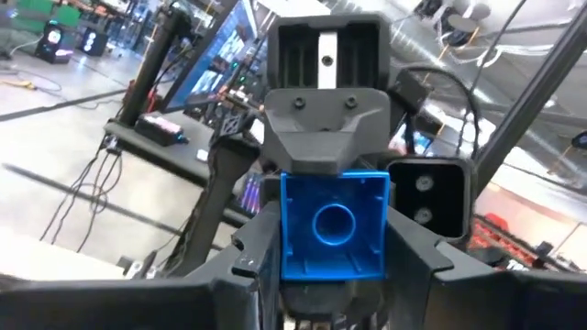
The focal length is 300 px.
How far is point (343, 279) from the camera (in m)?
0.09
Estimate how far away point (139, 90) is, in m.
0.91
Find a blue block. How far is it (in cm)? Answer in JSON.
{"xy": [333, 206], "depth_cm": 8.9}
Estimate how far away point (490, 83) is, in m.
3.66
